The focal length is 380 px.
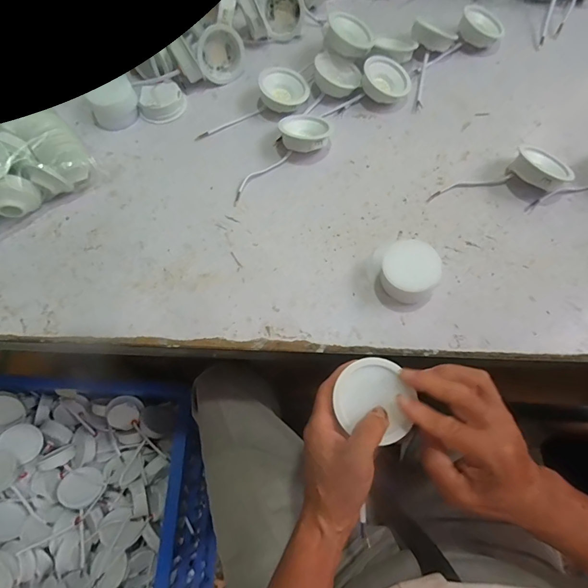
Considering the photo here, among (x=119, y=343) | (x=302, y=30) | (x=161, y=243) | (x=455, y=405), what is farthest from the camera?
(x=302, y=30)

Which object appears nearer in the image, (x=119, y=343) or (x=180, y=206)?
(x=119, y=343)

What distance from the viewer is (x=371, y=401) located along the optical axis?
33.5cm

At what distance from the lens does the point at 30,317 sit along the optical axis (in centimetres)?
43.5

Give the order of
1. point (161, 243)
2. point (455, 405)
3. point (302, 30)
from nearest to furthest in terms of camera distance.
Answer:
point (455, 405)
point (161, 243)
point (302, 30)

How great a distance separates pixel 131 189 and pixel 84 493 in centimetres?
57.6

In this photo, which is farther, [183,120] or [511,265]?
[183,120]

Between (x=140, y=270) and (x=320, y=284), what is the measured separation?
0.216 meters

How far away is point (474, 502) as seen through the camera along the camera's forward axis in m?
0.293

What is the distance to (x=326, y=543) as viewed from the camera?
289mm

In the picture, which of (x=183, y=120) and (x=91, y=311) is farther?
(x=183, y=120)

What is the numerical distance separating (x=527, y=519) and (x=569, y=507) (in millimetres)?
39

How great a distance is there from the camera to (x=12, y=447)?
700mm

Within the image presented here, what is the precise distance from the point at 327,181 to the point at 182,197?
19.0 centimetres

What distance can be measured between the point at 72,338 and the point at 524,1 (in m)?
0.848

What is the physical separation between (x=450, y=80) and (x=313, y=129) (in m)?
0.230

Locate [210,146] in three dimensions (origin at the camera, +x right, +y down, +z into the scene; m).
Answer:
(-0.115, -0.203, 0.519)

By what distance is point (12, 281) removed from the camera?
0.453 m

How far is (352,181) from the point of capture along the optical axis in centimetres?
49.0

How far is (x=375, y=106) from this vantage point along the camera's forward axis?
21.16 inches

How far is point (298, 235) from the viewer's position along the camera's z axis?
18.10 inches

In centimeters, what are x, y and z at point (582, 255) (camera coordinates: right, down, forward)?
(33.2, -4.4, 43.3)

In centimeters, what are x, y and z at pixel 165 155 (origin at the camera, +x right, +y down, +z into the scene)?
(-17.8, -19.1, 52.0)
